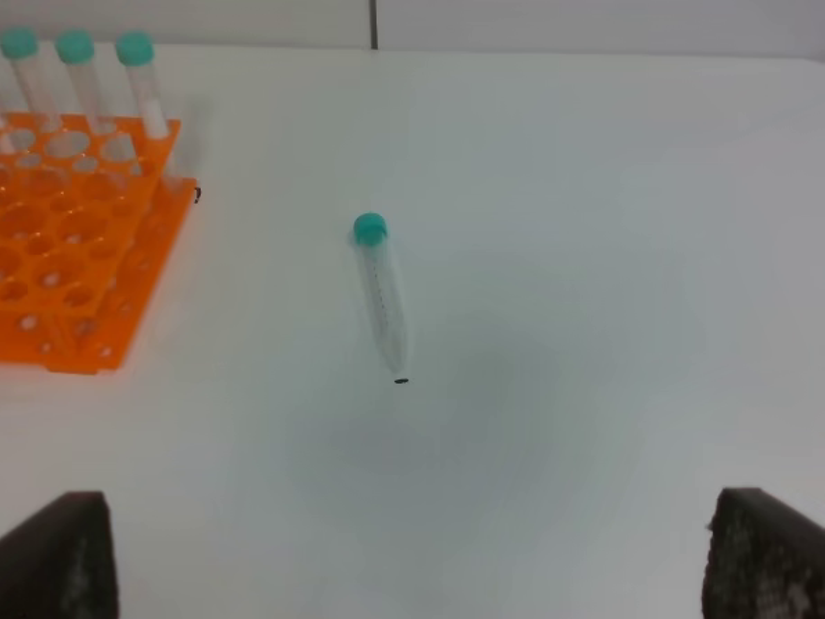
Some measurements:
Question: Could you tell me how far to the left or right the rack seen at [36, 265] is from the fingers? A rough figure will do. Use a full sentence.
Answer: Seen from the wrist camera, the rack seen at [36, 265] is offset from the fingertips by 0.19 meters to the left.

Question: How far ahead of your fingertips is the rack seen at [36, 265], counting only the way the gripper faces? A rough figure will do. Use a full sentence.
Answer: Along where the gripper points, the separation between its tips and the rack seen at [36, 265] is 0.35 meters.

